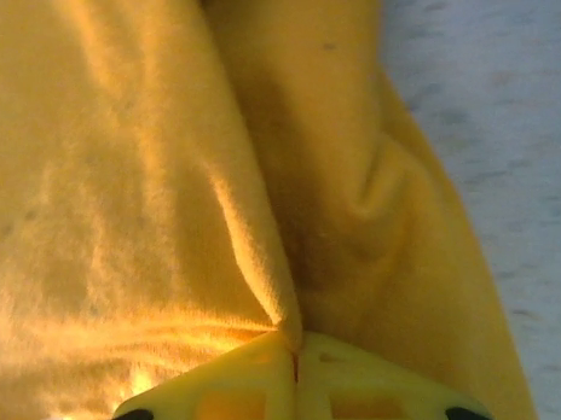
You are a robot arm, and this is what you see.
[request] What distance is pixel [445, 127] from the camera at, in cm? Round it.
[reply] 11
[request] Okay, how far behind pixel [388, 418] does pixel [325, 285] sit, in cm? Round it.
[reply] 4
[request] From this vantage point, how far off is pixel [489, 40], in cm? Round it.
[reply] 10
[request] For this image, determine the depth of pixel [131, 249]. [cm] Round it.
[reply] 11
